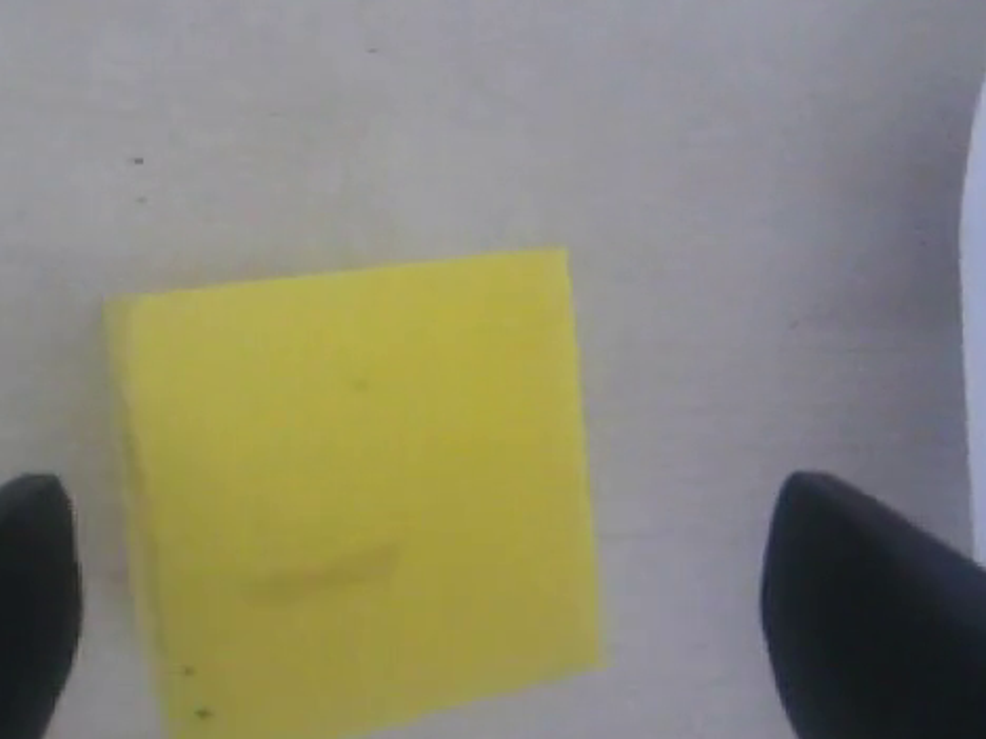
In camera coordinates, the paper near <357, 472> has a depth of 128 millimeters.
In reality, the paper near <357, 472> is 60 millimeters wide.
